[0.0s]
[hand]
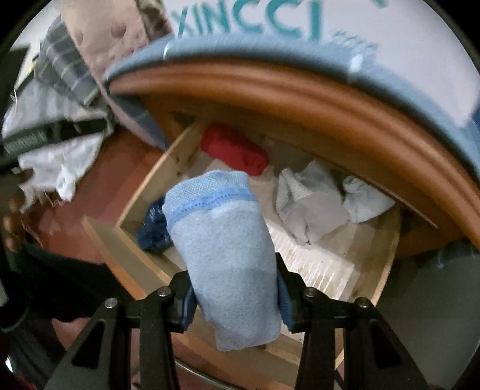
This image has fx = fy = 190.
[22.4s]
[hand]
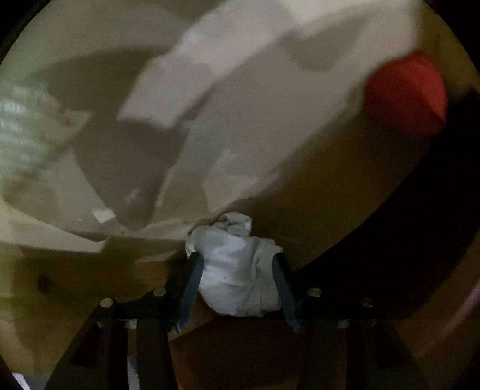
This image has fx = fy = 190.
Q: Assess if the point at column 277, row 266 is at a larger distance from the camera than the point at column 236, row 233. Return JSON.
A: {"estimate": false}
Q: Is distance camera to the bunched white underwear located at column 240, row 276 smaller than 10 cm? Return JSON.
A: {"estimate": false}
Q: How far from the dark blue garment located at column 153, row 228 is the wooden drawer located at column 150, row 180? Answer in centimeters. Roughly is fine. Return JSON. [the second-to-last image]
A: {"estimate_cm": 9}
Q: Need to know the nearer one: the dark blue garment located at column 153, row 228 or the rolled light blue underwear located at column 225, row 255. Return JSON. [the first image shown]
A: {"estimate": "rolled light blue underwear"}
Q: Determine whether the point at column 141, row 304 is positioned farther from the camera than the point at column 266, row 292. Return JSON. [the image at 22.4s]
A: {"estimate": false}
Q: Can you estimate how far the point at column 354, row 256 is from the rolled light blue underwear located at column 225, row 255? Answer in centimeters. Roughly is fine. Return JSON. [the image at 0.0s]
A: {"estimate_cm": 23}
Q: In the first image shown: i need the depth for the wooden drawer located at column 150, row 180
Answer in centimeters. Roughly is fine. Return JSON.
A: {"estimate_cm": 28}
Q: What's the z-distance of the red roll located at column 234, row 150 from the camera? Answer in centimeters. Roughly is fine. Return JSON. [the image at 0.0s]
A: {"estimate_cm": 27}
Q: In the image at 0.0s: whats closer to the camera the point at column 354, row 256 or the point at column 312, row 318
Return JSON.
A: {"estimate": "point at column 312, row 318"}
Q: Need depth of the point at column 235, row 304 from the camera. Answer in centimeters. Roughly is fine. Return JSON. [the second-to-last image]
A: {"estimate_cm": 8}
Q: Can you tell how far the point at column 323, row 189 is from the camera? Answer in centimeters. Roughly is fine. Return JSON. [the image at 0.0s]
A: {"estimate_cm": 22}
